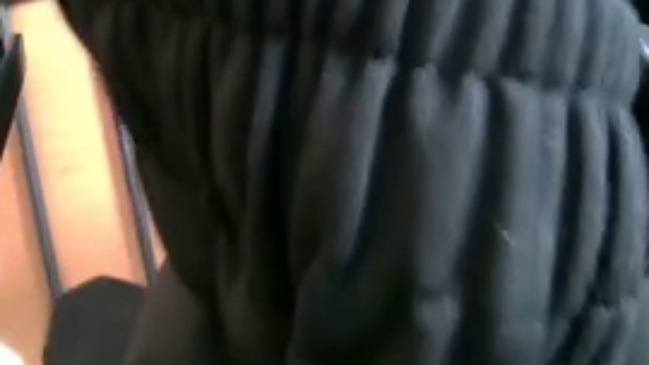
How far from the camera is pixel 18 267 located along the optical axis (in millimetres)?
1317

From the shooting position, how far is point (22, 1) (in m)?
1.242

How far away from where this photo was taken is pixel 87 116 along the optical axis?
1.277 metres

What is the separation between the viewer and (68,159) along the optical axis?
4.244 ft

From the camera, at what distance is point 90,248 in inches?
51.63

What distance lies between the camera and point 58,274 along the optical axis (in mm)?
1309
